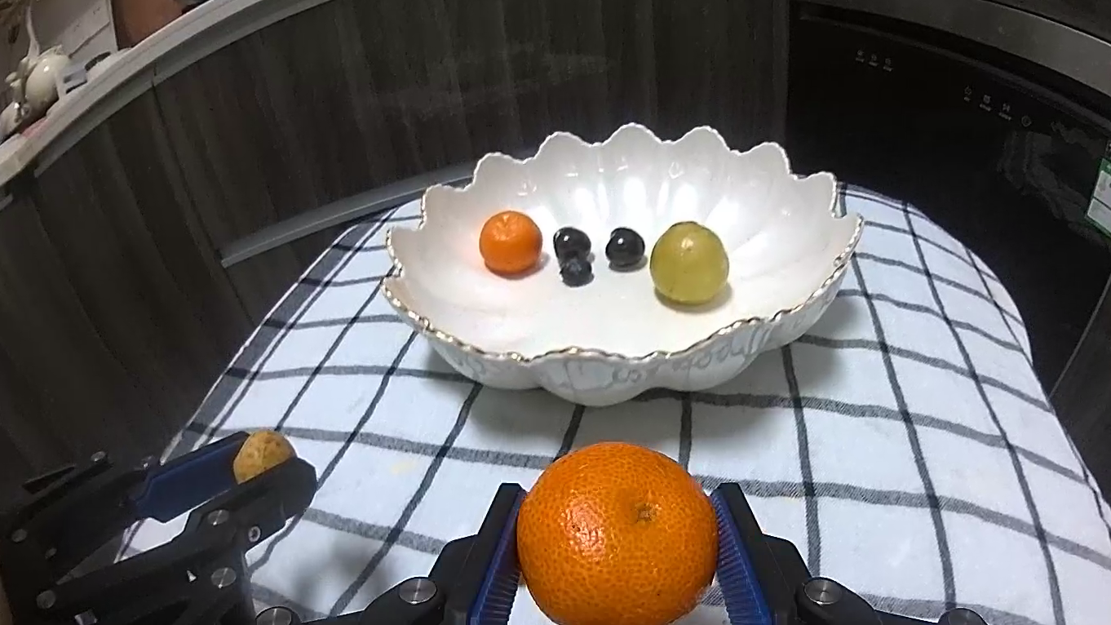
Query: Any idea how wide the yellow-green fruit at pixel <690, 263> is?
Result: In reality, the yellow-green fruit at pixel <690, 263> is 4.7 centimetres wide.
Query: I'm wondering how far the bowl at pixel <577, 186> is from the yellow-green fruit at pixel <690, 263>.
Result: As the crow flies, the yellow-green fruit at pixel <690, 263> to the bowl at pixel <577, 186> is 15.8 centimetres.
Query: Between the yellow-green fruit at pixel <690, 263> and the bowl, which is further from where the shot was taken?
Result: Of the bowl and the yellow-green fruit at pixel <690, 263>, the camera is farther from the bowl.
